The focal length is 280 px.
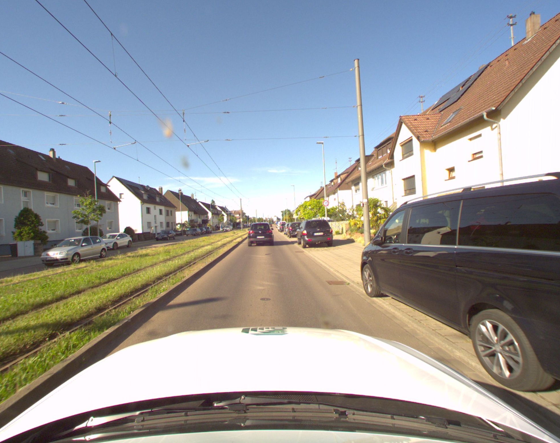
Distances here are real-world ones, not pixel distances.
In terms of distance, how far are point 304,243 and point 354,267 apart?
7.07 meters

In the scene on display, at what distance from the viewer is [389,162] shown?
82.2 ft

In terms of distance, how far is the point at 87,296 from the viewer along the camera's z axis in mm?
5824

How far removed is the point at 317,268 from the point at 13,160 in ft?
113

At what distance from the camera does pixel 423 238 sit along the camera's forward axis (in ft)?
12.9

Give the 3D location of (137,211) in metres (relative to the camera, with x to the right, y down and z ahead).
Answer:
(-26.08, -1.81, 49.10)

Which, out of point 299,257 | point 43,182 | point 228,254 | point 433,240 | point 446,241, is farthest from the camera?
point 43,182

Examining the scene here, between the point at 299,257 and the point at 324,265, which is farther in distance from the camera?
the point at 299,257

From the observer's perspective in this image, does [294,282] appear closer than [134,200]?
Yes

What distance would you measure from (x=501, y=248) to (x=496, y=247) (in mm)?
38

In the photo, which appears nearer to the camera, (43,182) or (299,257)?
(299,257)

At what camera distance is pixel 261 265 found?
10386 mm

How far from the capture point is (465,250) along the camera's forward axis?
3117mm

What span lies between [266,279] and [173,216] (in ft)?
210

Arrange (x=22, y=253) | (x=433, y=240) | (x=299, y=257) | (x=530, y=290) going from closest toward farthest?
(x=530, y=290)
(x=433, y=240)
(x=299, y=257)
(x=22, y=253)

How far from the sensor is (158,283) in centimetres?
729

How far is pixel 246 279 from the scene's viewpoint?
7.78m

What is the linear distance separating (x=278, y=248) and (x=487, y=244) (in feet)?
48.5

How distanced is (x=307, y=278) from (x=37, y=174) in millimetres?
33560

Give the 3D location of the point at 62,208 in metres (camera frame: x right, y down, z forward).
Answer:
(-24.66, -1.45, 29.76)

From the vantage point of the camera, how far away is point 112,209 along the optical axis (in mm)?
40093

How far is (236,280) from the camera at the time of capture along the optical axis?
25.3 feet

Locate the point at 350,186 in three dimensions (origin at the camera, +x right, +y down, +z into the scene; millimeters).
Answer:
(11190, -5601, 45490)
